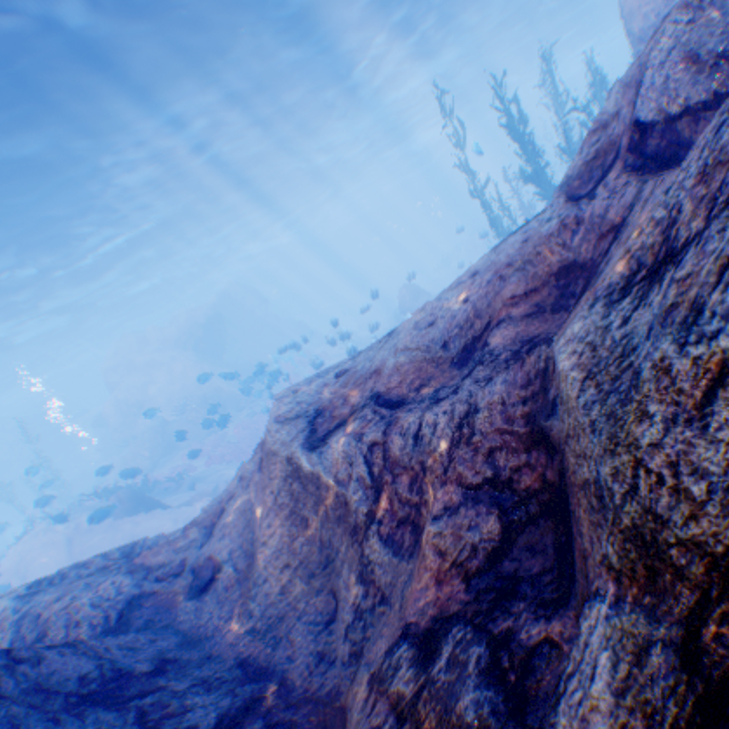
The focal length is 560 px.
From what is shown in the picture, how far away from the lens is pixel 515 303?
420 cm

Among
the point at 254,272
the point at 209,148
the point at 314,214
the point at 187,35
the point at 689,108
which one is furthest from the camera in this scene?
the point at 254,272

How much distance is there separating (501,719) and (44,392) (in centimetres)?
8419

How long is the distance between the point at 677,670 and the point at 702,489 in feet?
1.96

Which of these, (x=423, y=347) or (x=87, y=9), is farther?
(x=87, y=9)

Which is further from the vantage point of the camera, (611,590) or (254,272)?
(254,272)

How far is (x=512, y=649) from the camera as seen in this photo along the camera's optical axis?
96.4 inches

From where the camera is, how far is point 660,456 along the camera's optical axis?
173cm

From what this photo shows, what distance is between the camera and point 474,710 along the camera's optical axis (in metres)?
2.35

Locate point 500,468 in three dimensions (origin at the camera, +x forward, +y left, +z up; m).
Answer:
(3.16, -0.81, -0.62)

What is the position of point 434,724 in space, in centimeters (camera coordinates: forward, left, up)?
(244, -33, -170)

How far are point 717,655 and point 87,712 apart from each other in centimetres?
415

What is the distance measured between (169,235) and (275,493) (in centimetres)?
3425

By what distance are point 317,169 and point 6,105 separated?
26709mm

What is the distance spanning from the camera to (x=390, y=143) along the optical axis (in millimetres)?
46172

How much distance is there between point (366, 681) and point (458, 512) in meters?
1.15

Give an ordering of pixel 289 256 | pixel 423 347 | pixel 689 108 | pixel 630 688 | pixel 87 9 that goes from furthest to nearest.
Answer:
pixel 289 256
pixel 87 9
pixel 423 347
pixel 689 108
pixel 630 688

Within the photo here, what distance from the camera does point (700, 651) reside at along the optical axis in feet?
5.31

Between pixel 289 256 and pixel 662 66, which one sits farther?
pixel 289 256

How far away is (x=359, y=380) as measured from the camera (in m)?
5.23

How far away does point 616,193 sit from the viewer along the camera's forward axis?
3706mm

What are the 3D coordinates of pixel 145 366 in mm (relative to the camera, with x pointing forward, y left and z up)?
(38581, 13836, -400)

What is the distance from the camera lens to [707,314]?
5.74 ft
